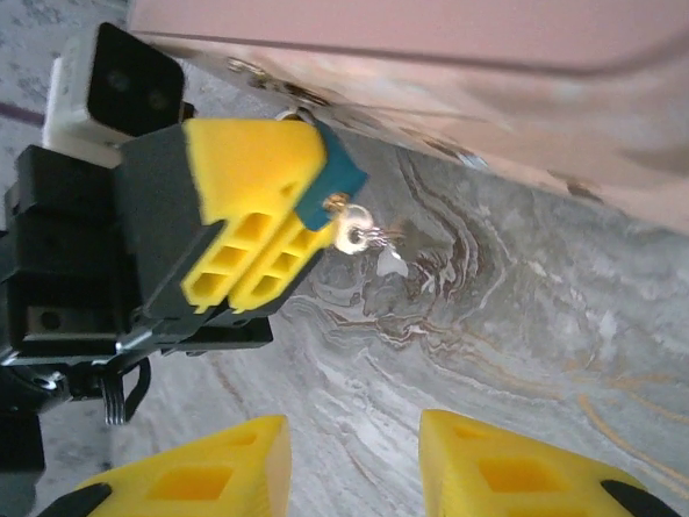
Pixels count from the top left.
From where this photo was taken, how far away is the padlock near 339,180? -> 13.1 centimeters
